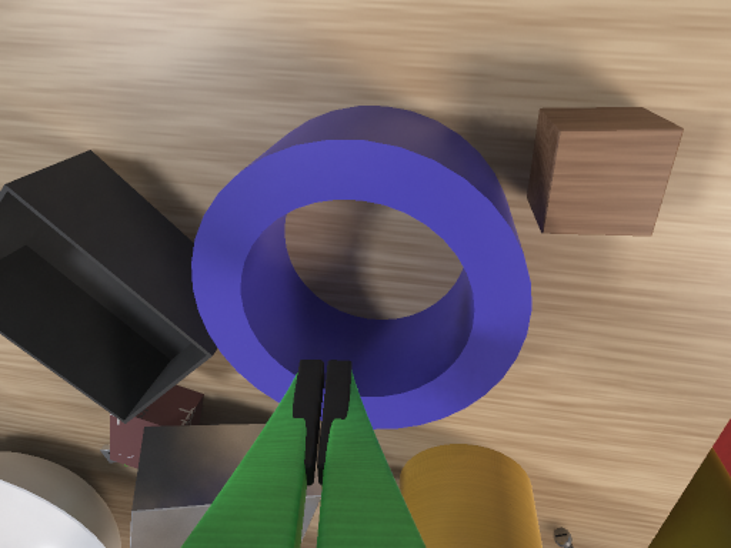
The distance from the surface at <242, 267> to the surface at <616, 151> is 4.5 in.
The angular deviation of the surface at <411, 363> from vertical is 0°.
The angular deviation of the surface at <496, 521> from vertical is 0°.
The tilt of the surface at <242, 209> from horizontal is 0°.
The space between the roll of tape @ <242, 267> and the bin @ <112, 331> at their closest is 0.4 in.
